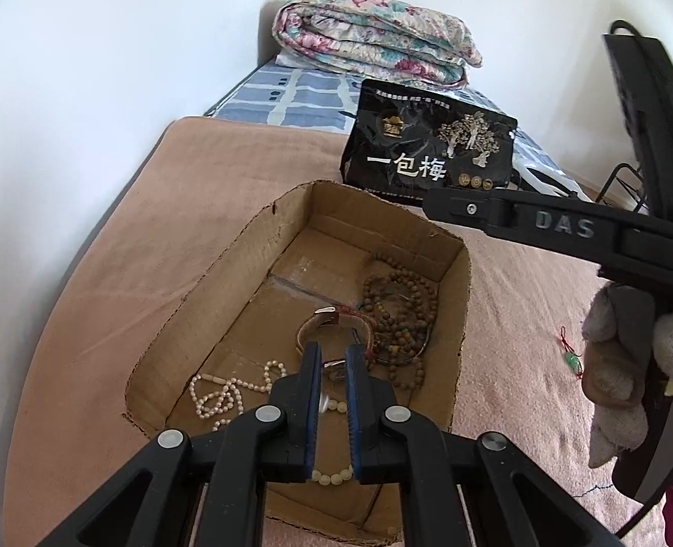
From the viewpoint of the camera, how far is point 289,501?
0.157 meters

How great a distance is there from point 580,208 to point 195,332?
220 millimetres

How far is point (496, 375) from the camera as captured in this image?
10.02 inches

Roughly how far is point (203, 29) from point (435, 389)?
0.676m

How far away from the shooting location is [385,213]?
292mm

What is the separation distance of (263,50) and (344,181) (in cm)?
89.0

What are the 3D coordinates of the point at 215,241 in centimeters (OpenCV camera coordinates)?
(-12.2, -3.2, 30.2)

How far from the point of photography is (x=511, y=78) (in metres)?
1.271

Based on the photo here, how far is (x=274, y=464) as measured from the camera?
6.5 cm

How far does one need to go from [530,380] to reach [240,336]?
0.899 feet

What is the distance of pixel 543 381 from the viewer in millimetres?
257

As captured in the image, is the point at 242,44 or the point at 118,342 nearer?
the point at 118,342

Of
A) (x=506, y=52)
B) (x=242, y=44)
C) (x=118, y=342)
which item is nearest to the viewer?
(x=118, y=342)

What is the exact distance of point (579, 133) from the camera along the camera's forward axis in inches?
56.01

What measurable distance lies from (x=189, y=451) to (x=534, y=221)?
4.96 inches

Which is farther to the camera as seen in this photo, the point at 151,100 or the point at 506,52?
the point at 506,52

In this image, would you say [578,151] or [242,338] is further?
[578,151]

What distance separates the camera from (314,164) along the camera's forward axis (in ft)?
1.417

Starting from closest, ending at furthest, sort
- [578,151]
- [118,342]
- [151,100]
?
1. [118,342]
2. [151,100]
3. [578,151]

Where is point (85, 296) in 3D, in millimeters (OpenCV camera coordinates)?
(-235, 22, 225)

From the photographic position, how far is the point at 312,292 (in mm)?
275

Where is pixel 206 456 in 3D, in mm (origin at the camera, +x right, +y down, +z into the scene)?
(-33, 47, 65)

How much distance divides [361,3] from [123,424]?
1153mm
